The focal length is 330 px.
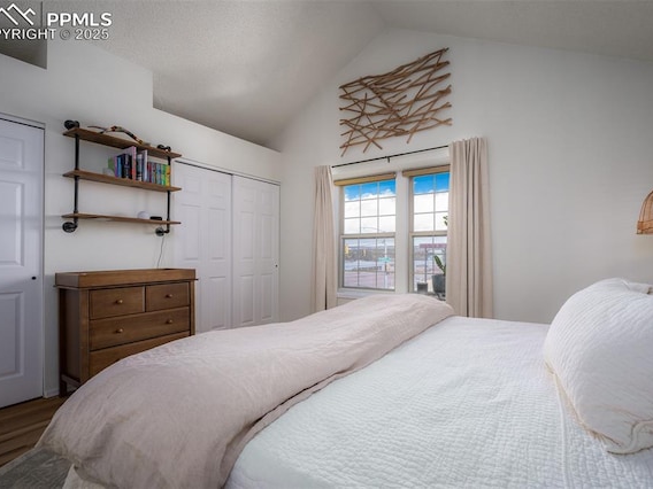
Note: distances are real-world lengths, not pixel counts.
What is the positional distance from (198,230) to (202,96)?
1.43 metres

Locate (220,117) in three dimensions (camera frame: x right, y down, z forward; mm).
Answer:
(-1246, -1495, 3967)

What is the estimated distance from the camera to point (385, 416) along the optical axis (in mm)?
807

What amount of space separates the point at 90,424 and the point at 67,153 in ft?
8.57

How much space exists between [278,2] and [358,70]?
1.20 metres

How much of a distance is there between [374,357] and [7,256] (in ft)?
8.85

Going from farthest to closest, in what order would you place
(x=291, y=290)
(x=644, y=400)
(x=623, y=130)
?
(x=291, y=290) > (x=623, y=130) > (x=644, y=400)

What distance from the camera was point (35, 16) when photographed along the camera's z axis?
2462 mm

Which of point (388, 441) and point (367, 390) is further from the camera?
point (367, 390)

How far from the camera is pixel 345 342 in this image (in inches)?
48.1

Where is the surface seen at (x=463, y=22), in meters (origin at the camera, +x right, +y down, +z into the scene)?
(1.23, -1.98, 2.94)

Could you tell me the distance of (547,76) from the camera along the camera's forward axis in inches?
109

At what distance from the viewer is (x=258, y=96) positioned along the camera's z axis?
12.8ft

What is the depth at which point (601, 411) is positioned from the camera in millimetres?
701

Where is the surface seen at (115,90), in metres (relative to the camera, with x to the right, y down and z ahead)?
(-1.79, -1.32, 2.90)

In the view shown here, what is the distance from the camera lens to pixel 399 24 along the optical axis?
3532 millimetres

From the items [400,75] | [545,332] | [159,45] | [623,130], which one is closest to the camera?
[545,332]

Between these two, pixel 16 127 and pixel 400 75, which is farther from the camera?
pixel 400 75

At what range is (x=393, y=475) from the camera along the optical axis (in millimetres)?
610

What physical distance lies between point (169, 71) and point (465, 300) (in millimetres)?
3488

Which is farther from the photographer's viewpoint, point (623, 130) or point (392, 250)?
point (392, 250)

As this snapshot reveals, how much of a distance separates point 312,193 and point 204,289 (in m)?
1.72

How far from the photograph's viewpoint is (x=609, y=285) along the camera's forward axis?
1.24 metres
